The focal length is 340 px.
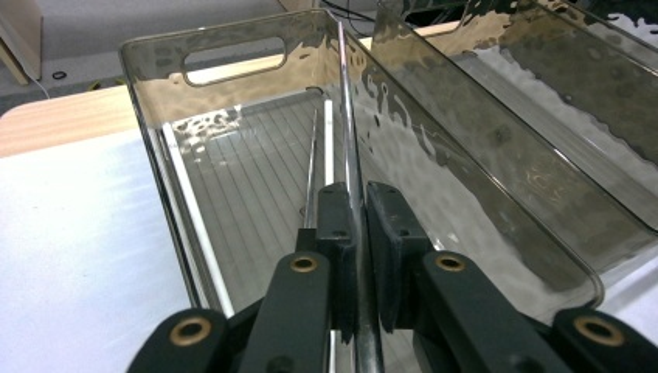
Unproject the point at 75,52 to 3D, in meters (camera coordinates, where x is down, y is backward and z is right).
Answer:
(-0.570, -1.413, -1.073)

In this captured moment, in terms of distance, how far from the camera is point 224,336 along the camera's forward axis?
0.057m

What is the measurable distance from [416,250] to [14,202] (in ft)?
0.897

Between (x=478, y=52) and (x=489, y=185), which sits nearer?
(x=489, y=185)

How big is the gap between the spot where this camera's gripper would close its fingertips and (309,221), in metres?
0.122

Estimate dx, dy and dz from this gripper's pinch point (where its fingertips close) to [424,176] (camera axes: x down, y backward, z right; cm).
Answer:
(-1.4, -10.8, 5.4)

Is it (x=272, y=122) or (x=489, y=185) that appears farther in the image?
(x=272, y=122)

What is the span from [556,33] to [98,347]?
0.426 meters

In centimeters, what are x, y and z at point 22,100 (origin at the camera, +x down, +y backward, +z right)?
(-31.1, -120.2, -110.0)

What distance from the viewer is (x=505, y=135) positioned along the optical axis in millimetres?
216

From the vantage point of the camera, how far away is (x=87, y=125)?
0.979 ft

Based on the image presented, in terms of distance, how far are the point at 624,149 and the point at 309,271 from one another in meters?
0.341

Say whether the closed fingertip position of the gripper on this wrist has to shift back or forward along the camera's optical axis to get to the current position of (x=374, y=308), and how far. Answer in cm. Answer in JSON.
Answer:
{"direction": "back", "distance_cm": 3.2}

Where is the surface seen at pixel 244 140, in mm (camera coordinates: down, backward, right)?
(-38, -275, -69)

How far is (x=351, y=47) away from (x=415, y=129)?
0.085 meters

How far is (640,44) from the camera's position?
28.7 cm

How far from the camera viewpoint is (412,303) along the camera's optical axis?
0.252ft

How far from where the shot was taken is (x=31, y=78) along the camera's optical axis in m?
1.237

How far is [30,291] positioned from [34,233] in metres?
0.040

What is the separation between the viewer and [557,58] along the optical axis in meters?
0.316

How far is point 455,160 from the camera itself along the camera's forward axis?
0.630 feet

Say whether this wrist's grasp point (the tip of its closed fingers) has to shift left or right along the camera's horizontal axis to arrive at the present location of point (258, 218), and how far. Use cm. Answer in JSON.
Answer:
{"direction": "left", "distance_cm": 5.8}

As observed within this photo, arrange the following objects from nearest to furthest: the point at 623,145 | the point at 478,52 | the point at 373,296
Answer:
the point at 373,296 → the point at 623,145 → the point at 478,52

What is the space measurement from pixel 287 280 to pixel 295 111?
25.2 cm

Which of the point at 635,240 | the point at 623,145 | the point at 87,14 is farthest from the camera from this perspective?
the point at 87,14

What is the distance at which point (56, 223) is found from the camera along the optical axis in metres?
0.218

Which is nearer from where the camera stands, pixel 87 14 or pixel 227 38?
pixel 227 38
